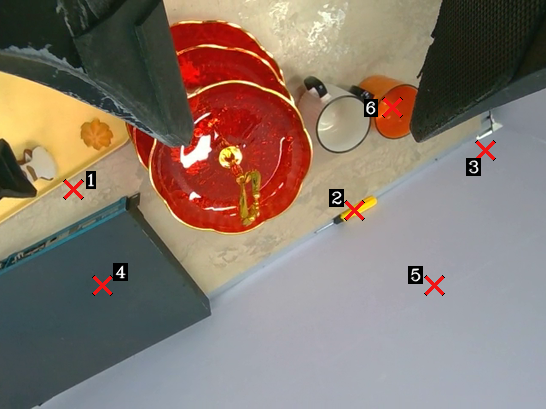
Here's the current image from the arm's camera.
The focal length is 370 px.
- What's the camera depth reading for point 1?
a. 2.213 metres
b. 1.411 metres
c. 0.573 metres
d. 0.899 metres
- c.
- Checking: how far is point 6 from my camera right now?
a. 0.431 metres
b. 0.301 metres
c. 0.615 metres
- c.
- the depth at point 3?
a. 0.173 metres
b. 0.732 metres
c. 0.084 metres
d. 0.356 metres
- b.
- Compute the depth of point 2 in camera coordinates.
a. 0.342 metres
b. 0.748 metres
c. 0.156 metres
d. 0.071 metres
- b.
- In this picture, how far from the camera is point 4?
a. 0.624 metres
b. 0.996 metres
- a.
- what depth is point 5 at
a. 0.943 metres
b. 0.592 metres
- b.
